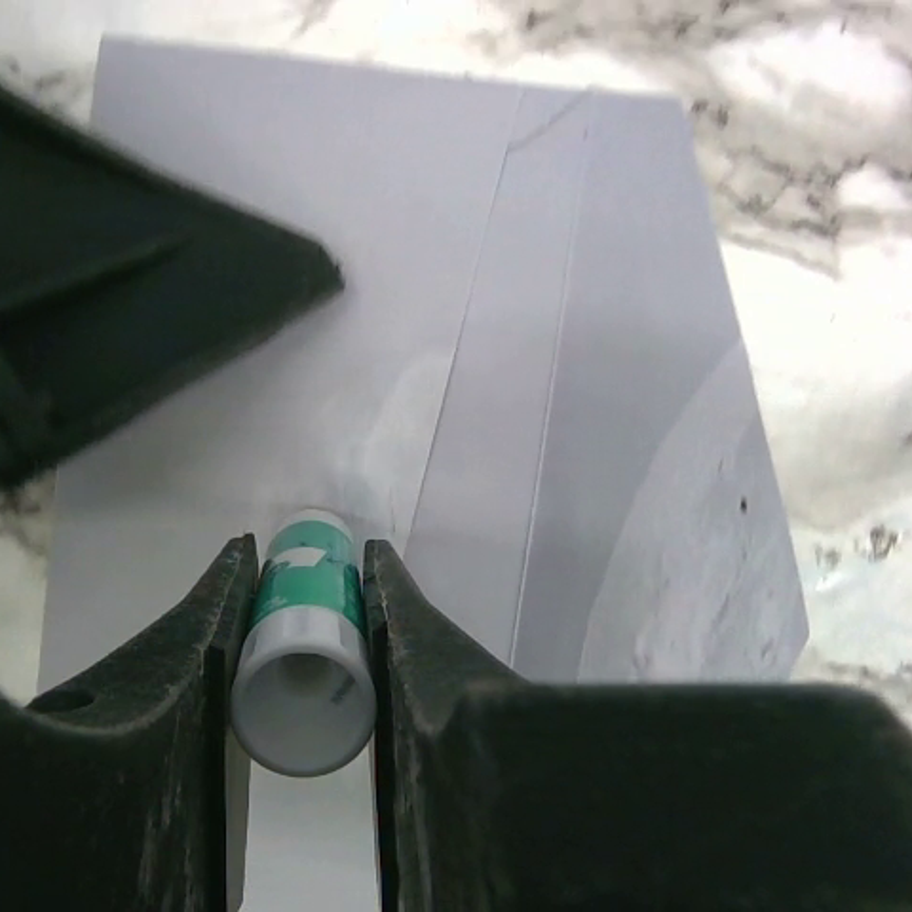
### Give your best guess for how wide the glue stick at pixel <303, 707> is.
(1) 0.7 in
(2) 1.5 in
1

### camera to the glue stick at pixel <303, 707> distance pls
(1) 1.9 in
(2) 4.0 in
(3) 0.4 in
(4) 0.9 in
2

